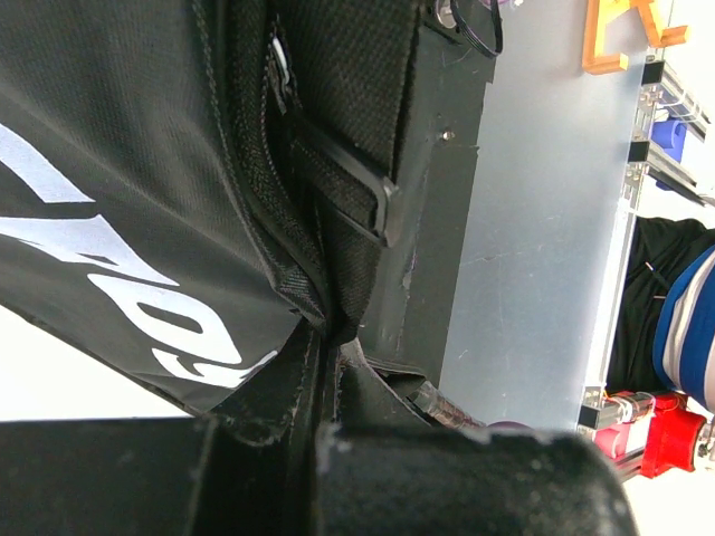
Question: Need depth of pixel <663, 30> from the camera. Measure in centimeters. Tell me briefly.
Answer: Relative to the camera, pixel <663, 30> sits at a depth of 73.1 cm.

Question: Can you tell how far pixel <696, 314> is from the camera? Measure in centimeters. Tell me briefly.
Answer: Along the camera's viewing axis, pixel <696, 314> is 89.1 cm out.

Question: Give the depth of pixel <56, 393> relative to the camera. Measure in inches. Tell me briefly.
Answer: Relative to the camera, pixel <56, 393> sits at a depth of 10.6 in.

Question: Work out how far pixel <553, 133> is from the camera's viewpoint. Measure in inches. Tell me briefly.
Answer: Pixel <553, 133> lies at roughly 23.3 in from the camera.

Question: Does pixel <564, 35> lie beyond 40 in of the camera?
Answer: nope

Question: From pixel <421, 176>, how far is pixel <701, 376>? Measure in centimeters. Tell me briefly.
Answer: distance from pixel <421, 176> to pixel <701, 376> is roughly 76.7 cm

